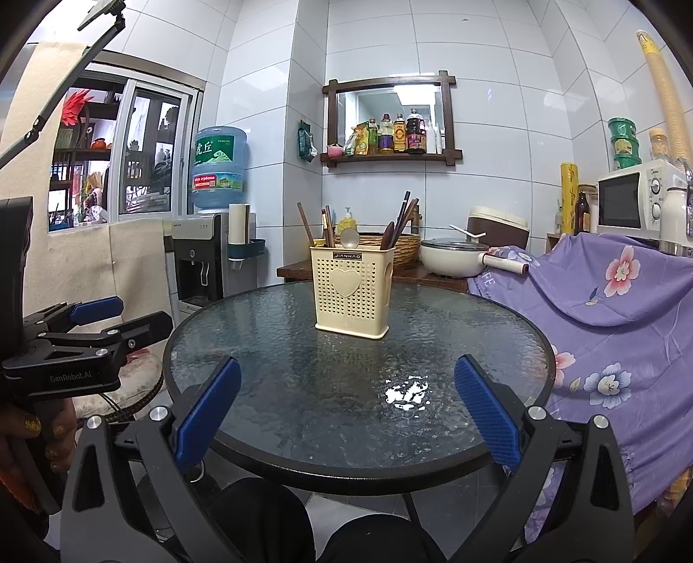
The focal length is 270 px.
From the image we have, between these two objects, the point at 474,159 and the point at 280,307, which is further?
the point at 474,159

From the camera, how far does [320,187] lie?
1.482 metres

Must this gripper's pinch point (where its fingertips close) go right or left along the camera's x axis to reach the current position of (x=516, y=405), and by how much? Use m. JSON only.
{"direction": "right", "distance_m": 0.061}

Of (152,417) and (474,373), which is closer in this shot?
(152,417)

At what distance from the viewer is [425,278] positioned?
953mm

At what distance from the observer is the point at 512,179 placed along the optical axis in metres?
1.134

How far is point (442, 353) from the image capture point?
1.331ft

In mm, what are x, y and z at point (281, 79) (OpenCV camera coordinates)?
(-328, -1008, 1031)

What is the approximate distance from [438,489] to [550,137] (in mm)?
1762

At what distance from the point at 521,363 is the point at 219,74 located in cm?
189.7

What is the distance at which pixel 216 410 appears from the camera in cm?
8.8

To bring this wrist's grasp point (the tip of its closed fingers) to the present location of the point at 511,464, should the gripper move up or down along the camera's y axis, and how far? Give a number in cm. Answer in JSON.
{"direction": "down", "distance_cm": 2.3}

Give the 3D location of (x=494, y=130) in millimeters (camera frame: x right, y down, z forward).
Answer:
(795, -802, 1103)

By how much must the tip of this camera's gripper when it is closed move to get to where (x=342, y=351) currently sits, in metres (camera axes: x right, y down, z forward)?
(-0.007, 0.080, 0.291)

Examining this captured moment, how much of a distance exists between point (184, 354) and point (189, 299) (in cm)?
91.3

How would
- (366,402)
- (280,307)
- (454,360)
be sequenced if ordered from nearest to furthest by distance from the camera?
(366,402) < (454,360) < (280,307)

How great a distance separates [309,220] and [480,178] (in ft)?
3.122

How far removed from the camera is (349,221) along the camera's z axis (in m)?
1.430

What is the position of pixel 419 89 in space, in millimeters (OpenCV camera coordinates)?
(411, -1080, 1191)

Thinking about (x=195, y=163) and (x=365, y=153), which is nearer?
(x=195, y=163)

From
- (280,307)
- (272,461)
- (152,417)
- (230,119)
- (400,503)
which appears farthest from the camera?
(230,119)

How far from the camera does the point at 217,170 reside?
100.1 centimetres

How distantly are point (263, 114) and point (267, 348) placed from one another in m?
1.194

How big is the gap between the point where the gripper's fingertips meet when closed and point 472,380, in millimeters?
61

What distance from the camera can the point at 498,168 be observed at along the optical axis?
1150 mm

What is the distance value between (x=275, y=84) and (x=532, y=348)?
1.473 meters

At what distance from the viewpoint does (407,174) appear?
1331 millimetres
